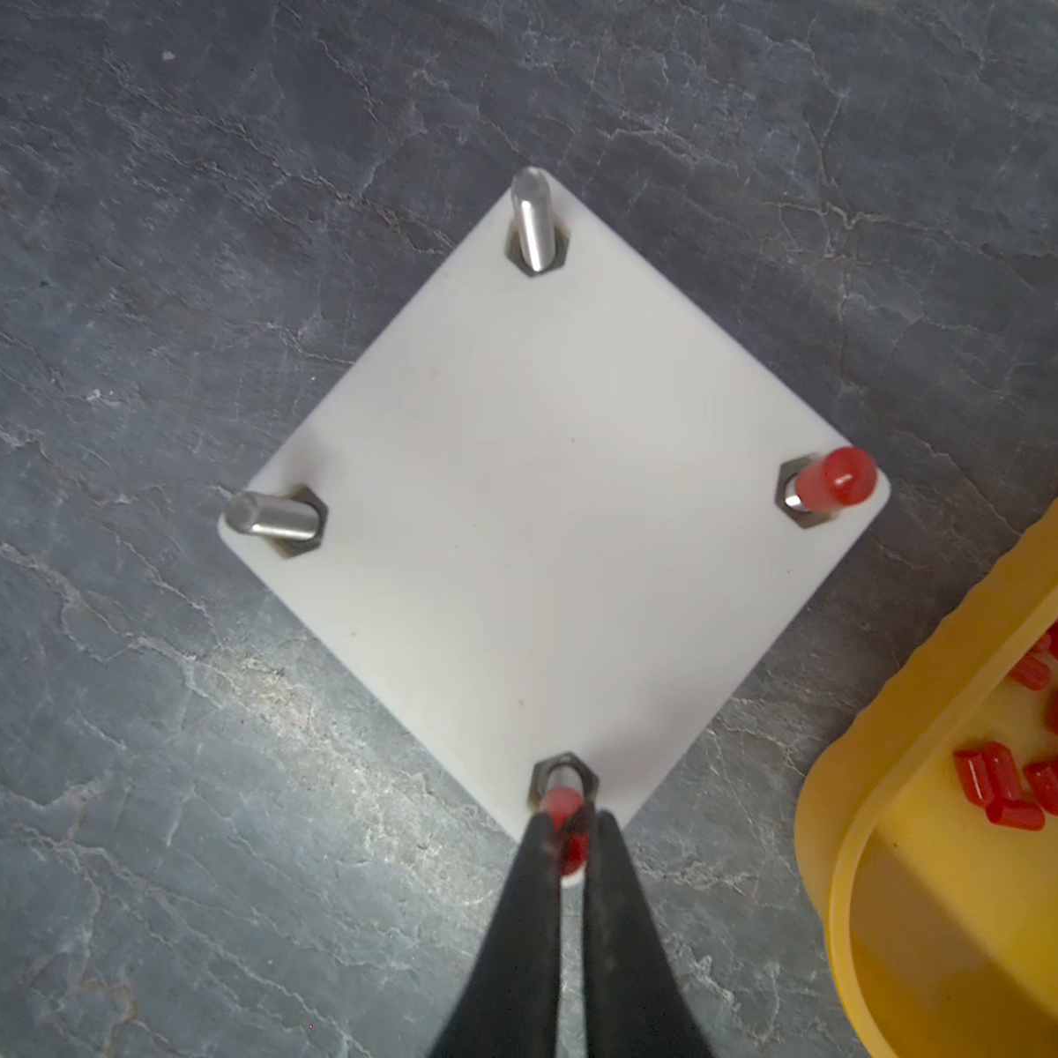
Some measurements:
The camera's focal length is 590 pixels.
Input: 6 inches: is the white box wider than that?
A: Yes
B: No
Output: B
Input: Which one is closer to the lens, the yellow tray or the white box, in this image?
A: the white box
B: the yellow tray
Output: A
